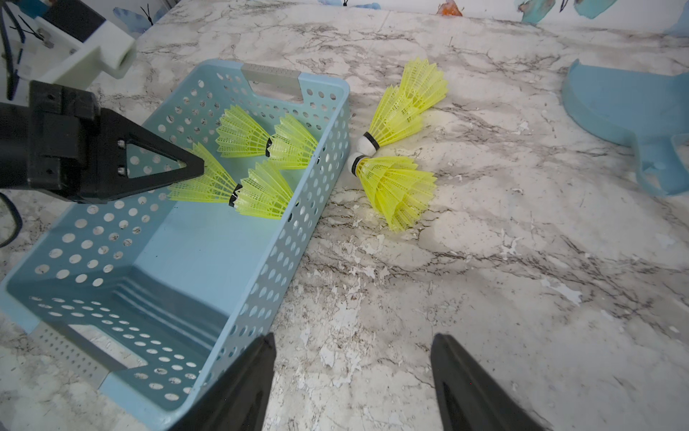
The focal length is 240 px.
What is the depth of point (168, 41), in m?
0.49
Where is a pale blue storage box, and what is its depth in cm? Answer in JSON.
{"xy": [175, 274], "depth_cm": 27.0}
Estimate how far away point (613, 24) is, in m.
0.34
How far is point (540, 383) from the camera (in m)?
0.19
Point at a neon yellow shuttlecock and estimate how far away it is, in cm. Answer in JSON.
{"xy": [264, 193], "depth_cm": 25.3}
